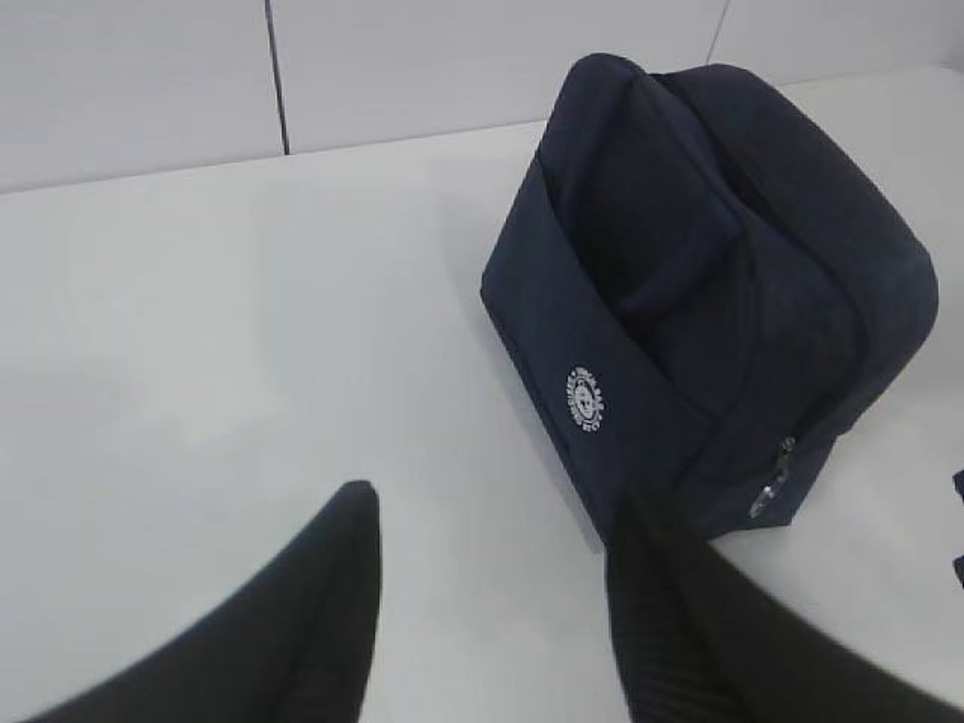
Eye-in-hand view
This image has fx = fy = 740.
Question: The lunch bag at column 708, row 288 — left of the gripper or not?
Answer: no

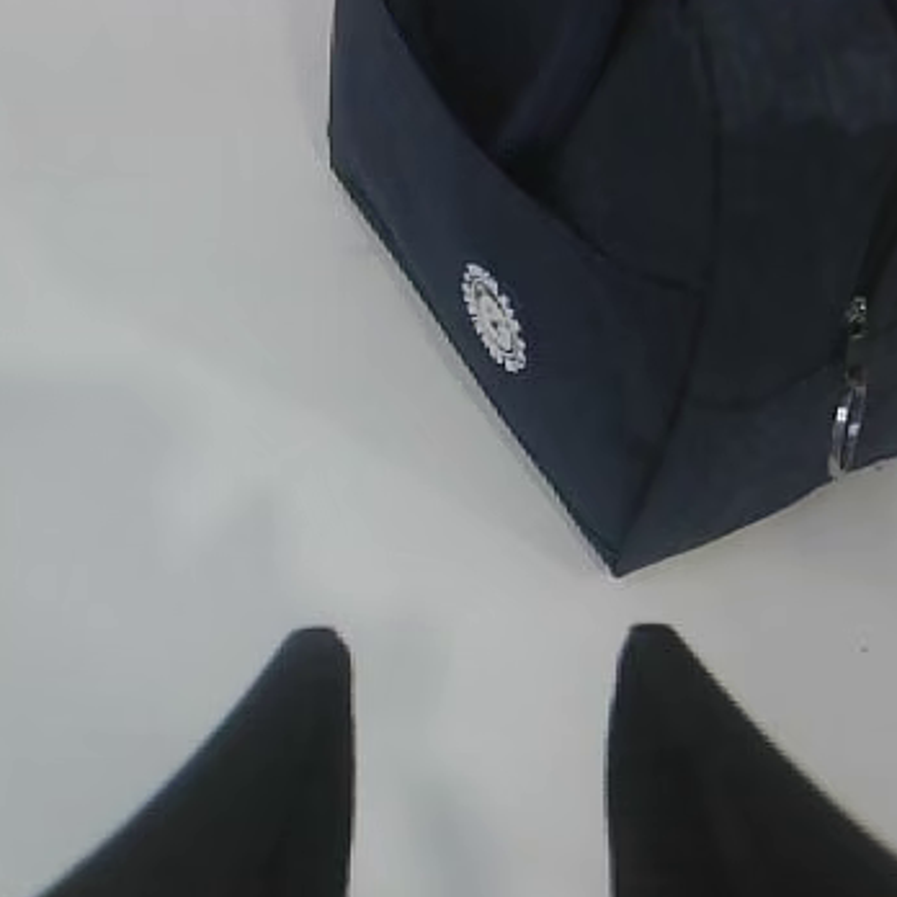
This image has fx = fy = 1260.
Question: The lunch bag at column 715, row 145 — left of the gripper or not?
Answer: no

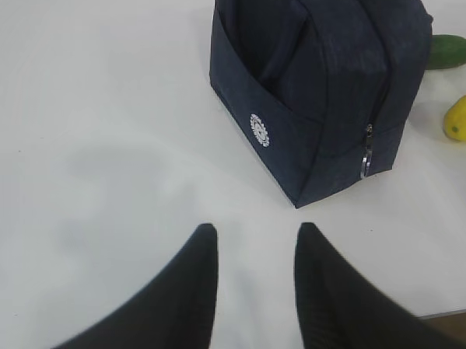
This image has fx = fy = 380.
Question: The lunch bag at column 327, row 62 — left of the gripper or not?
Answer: no

